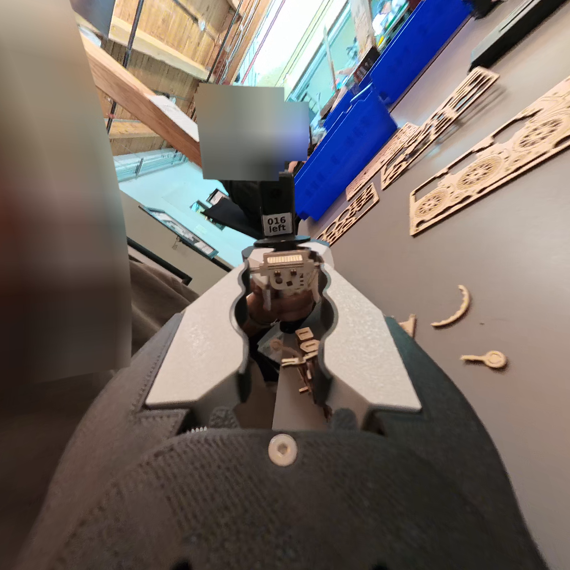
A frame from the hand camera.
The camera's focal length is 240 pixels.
[request] Of the spot at (170, 39) and the spot at (287, 379), which lies nearer to the camera? Reply in plain English.
[reply] Of the two, the spot at (170, 39) and the spot at (287, 379), the one nearest the camera is the spot at (287, 379).
[request] So how far away from us is the spot at (2, 454) in this picture? Reply in plain English.
[reply] The z-distance from the camera to the spot at (2, 454) is 16.8 centimetres.
[request] Please tell me the depth of the spot at (394, 202) as seen from the camera. Reply in plain English.
[reply] The image puts the spot at (394, 202) at a depth of 33.1 centimetres.
[request] Tell me the distance between the camera and the spot at (147, 167). Reply in plain English.
[reply] The image puts the spot at (147, 167) at a depth of 457.9 centimetres.
